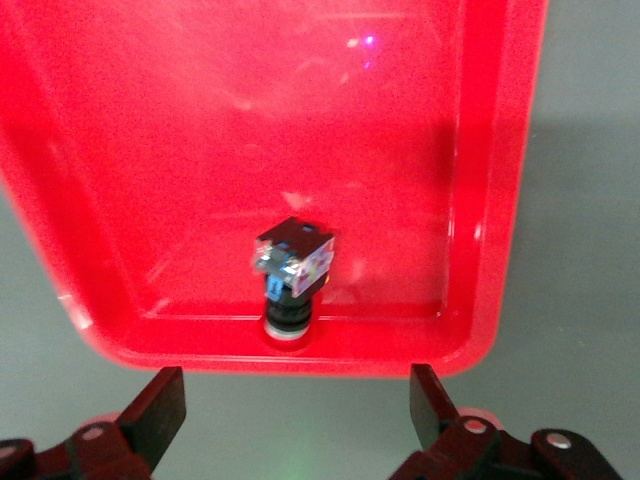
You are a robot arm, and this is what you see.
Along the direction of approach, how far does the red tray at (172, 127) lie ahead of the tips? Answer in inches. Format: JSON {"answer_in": 2.2}
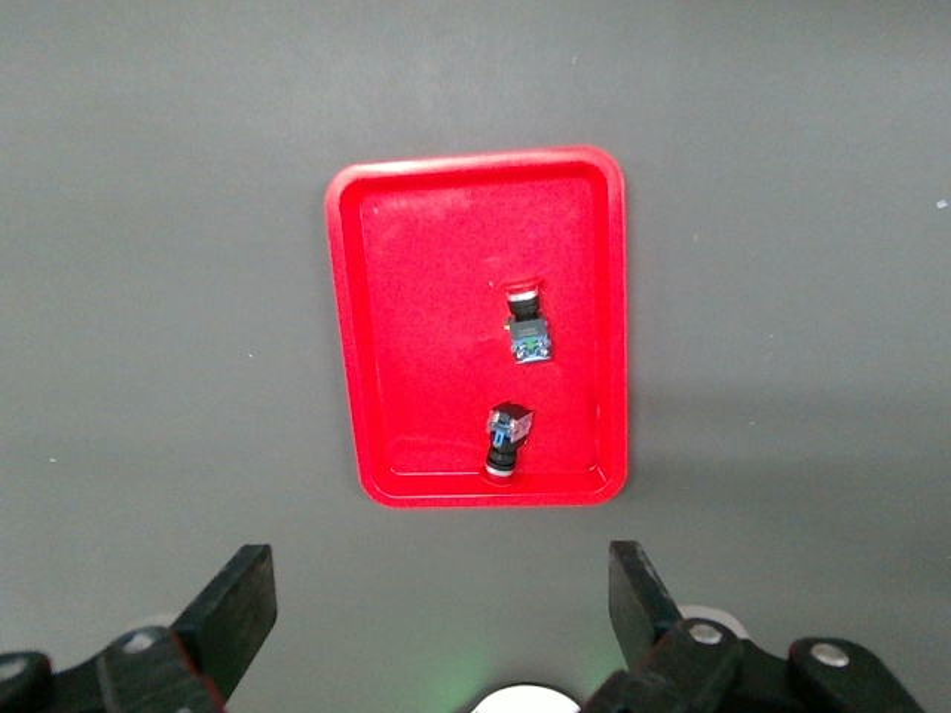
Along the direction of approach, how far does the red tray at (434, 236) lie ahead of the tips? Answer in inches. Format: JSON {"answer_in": 15.5}
